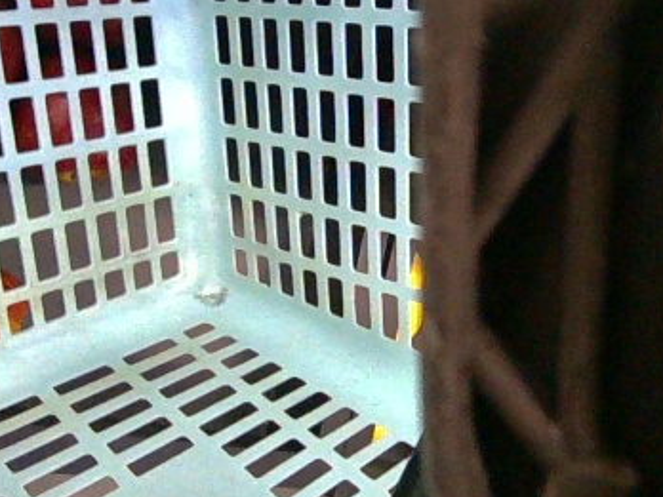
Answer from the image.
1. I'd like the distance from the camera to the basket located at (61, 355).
13.3 inches
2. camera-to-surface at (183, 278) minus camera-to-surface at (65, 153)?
2.1 inches
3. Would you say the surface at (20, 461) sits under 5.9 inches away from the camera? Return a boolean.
false
